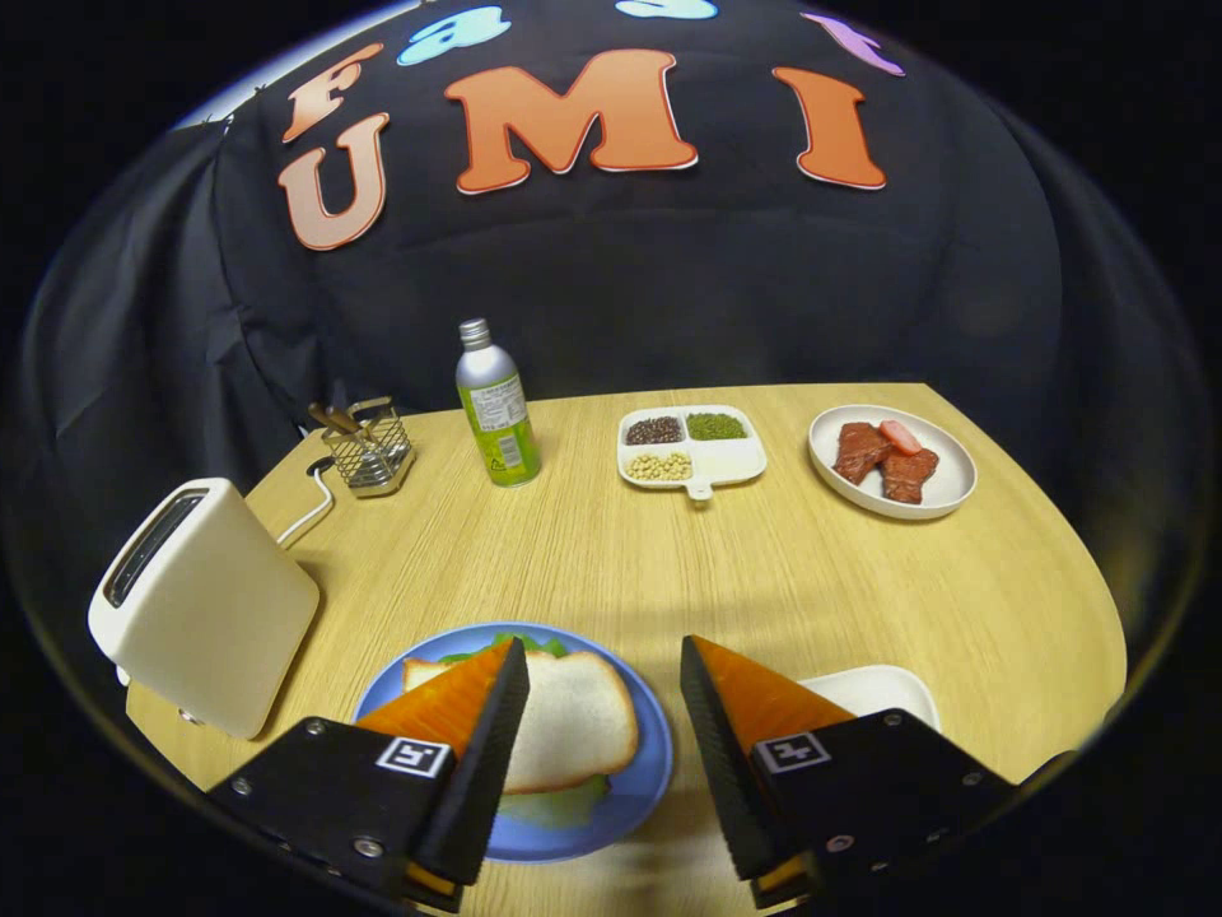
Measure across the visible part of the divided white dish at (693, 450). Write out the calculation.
Actual size ≈ 16.3 cm
Opposite edges: (618, 455), (765, 450)
Apparent size = √((765 - 618)² + (455 - 450)²) = 147 px
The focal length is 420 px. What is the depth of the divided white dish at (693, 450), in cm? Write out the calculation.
Depth = focal length × actual size / apparent size = 420 × 16.3 / 147 = 46.6 cm
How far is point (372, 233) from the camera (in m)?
0.534
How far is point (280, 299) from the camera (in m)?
0.642
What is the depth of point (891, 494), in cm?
33.8
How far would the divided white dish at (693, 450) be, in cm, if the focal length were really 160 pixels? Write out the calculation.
Depth = focal length × actual size / apparent size = 160 × 16.3 / 147 = 17.7 cm
